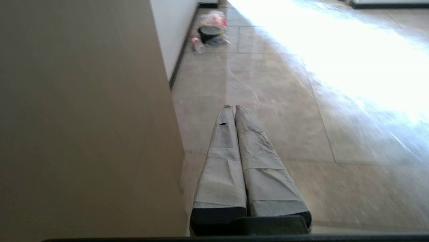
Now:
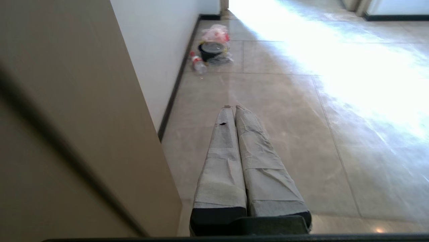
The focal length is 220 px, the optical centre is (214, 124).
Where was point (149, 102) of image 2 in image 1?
hidden
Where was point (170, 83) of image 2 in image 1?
[172, 59]
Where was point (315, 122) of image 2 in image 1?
[301, 92]
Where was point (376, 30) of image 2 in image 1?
[362, 17]
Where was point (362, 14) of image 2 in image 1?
[349, 3]
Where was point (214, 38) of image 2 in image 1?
[212, 22]
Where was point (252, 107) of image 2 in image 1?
[246, 80]
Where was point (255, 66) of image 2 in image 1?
[250, 47]
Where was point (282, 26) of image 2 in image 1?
[276, 13]
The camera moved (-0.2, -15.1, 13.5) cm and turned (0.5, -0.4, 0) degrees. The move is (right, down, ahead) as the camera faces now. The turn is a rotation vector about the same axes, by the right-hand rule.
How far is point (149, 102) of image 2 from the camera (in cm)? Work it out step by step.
Same point in image 1: hidden, so can't triangulate
Depth ≈ 85.6 cm
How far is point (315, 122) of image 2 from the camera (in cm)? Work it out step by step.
Same point in image 1: (301, 92)
Lens distortion: small
With the camera's turn undone = (301, 92) rotated by (-0.5, 0.4, 0) degrees = (303, 94)
Parallax in y = 94 - 122 = -28 px
Pixels from centre = 94 - 124 = -30 px
Depth = (focal length * move down - pixels from centre * move ahead) / parallax = (220 * (-15.1) - (-30) * 13.5) / (-28) = (-3322 - (-405)) / (-28) = -2917 / (-28) = 104.2 cm
